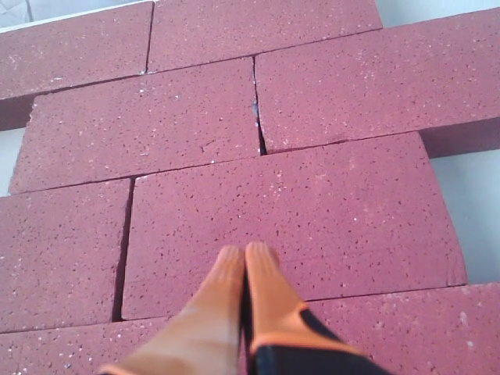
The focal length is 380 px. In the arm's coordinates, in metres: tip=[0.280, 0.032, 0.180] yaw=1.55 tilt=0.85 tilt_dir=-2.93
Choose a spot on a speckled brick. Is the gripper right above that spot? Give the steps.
Speckled brick: pixel (353, 215)
Spot straight below the gripper: (299, 322)
Gap right in the picture ~ 0.042 m
Gap up in the picture ~ 0.074 m
Picture right, in the arm's axes = (cos(yaw), sin(yaw)) = (cos(1.55), sin(1.55)) = (0.021, 1.000)
Picture up, in the arm's axes = (-sin(yaw), cos(yaw)) = (-1.000, 0.021)
Move = gap right * picture right + gap up * picture up = 0.042 * (0.021, 1.000) + 0.074 * (-1.000, 0.021) = (-0.073, 0.044) m
New position = tip + move = (0.280, 0.032) + (-0.073, 0.044) = (0.207, 0.076) m
Distance to move = sqrt((-0.073)**2 + 0.044**2) = 0.085 m
Lined up (within 0.02 m)? 0.085 >= 0.02, so no
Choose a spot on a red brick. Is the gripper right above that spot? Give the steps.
Red brick: pixel (205, 31)
Spot straight below the gripper: (299, 322)
Gap right in the picture ~ -0.092 m
Gap up in the picture ~ 0.303 m
Picture right, in the arm's axes = (cos(yaw), sin(yaw)) = (cos(1.55), sin(1.55)) = (0.021, 1.000)
Picture up, in the arm's axes = (-sin(yaw), cos(yaw)) = (-1.000, 0.021)
Move = gap right * picture right + gap up * picture up = -0.092 * (0.021, 1.000) + 0.303 * (-1.000, 0.021) = (-0.305, -0.086) m
New position = tip + move = (0.280, 0.032) + (-0.305, -0.086) = (-0.025, -0.054) m
Distance to move = sqrt((-0.305)**2 + (-0.086)**2) = 0.317 m
Lined up (within 0.02 m)? 0.317 >= 0.02, so no
